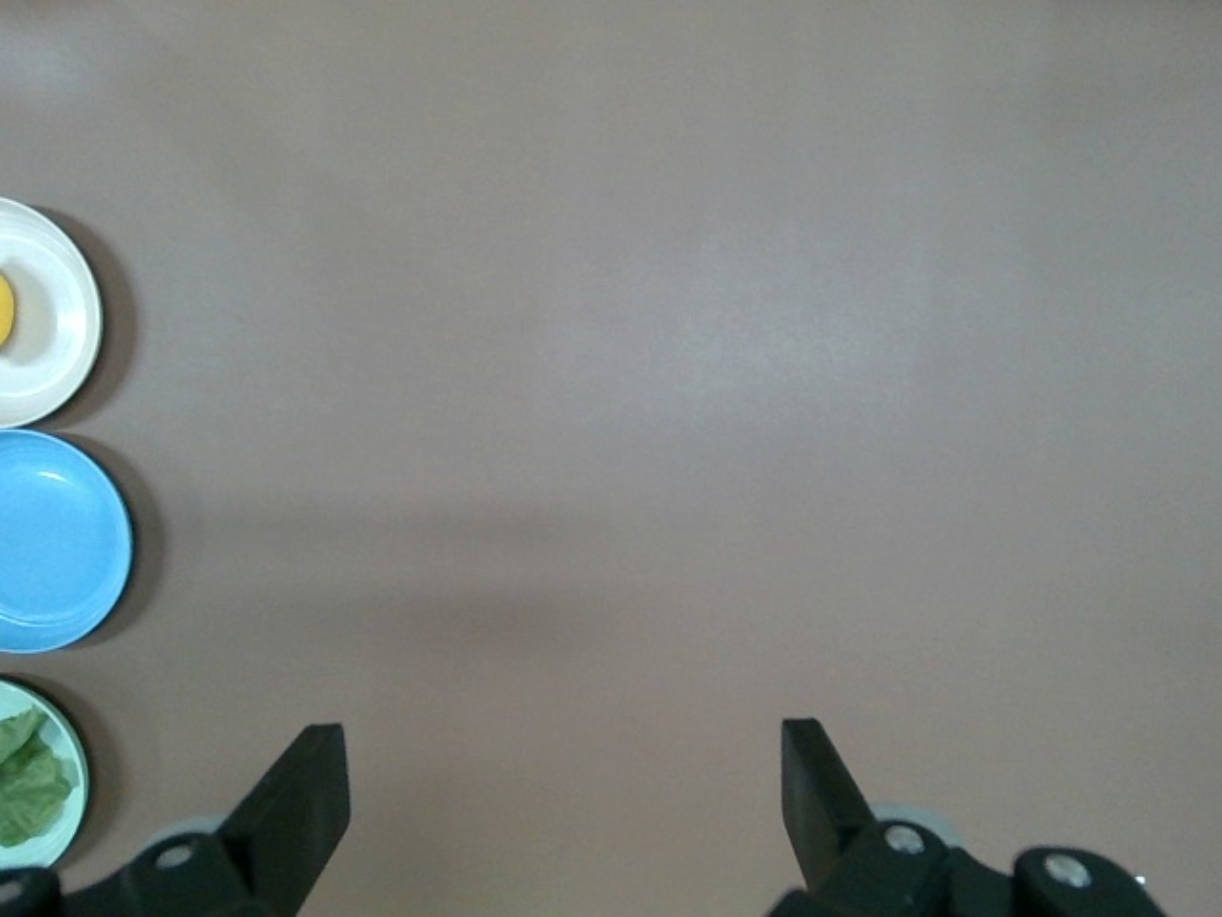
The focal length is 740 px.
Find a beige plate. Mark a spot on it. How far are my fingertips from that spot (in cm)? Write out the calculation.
Where the fingertips would meet: pixel (566, 730), depth ≈ 16.4 cm
Beige plate: pixel (50, 316), depth ≈ 63.8 cm
Forward = object depth - fingertip depth = 63.8 - 16.4 = 47.4 cm
Right of the fingertips ≈ -48.2 cm
Down from the fingertips ≈ -18.7 cm
Straight-line distance = sqrt(forward^2 + right^2 + down^2) = sqrt(47.4^2 + (-48.2)^2 + (-18.7)^2) = 70.1 cm
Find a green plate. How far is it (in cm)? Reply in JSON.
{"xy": [69, 736], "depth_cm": 65.5}
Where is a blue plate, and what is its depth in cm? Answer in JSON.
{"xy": [58, 539], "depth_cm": 66.0}
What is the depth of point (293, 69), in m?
0.634
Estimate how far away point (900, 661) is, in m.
0.661
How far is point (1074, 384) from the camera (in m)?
0.639
